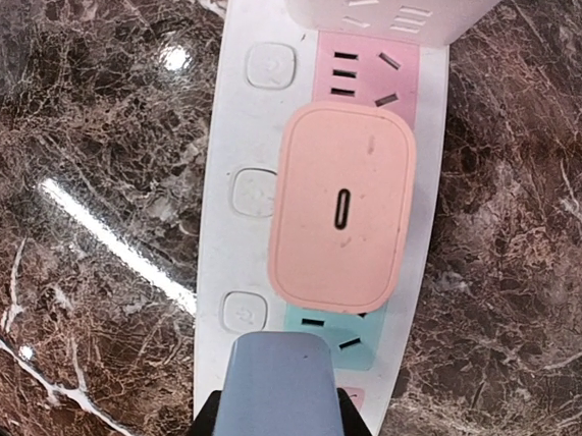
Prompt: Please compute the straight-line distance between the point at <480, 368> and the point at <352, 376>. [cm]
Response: 7.9 cm.

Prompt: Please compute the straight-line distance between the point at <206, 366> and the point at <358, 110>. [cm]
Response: 10.5 cm.

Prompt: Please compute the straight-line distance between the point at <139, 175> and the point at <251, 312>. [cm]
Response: 7.9 cm.

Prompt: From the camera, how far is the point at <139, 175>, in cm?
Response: 14.4 cm.

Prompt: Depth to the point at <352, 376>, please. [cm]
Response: 11.8 cm.

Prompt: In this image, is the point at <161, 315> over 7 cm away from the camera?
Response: Yes.

